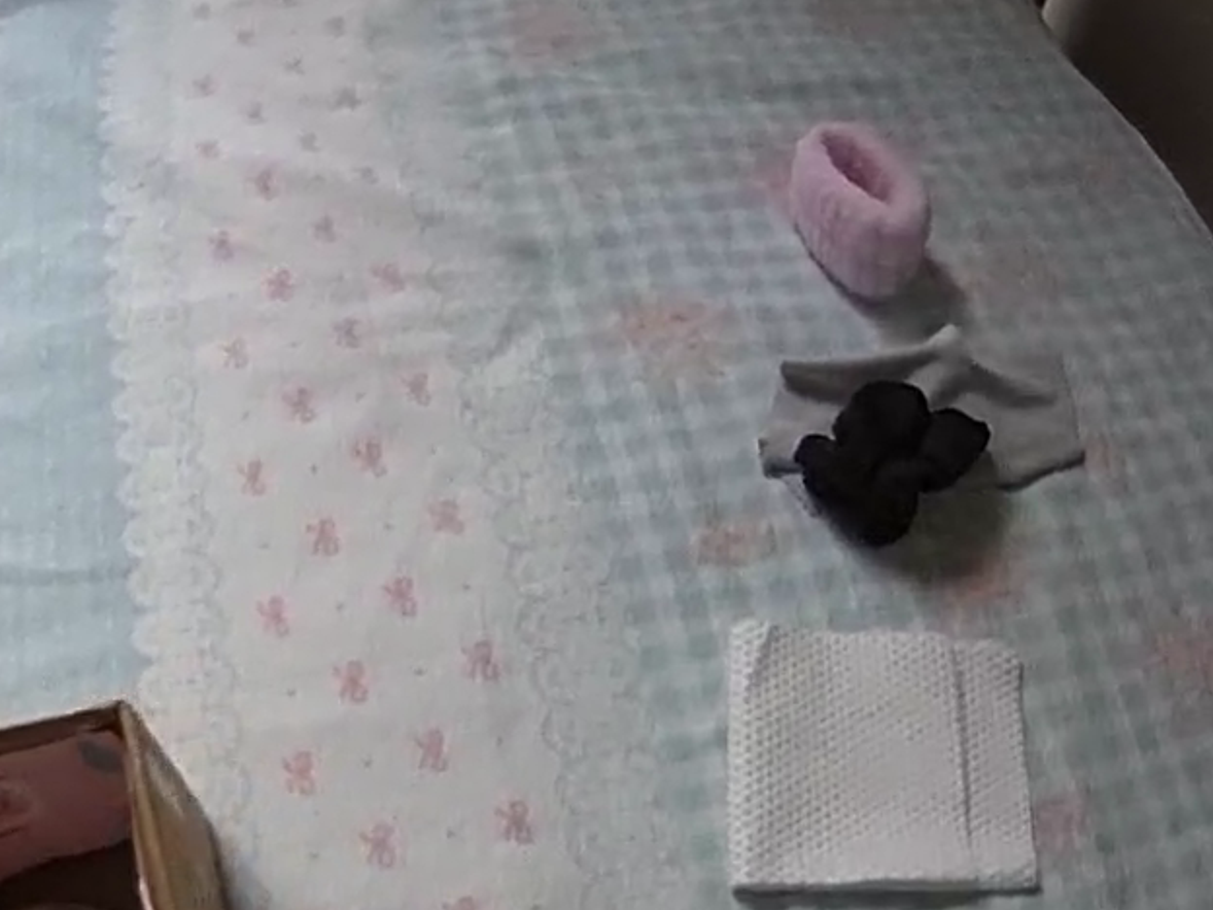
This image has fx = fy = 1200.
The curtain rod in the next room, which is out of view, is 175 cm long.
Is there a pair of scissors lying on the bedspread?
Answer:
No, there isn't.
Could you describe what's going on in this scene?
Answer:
A few small fabric items are laid out in a rough column on a pale patterned cloth with checks, lace-like trim and little pink motifs. They include a fuzzy pink band, a grey piece with a dark bunched item on it, and a white textured square. Part of an open box shows at the lower left.
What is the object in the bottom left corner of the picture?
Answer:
It is an open box with brownish sides and something reddish inside.
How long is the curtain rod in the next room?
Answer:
175 cm
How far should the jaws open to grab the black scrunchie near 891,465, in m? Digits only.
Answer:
0.059
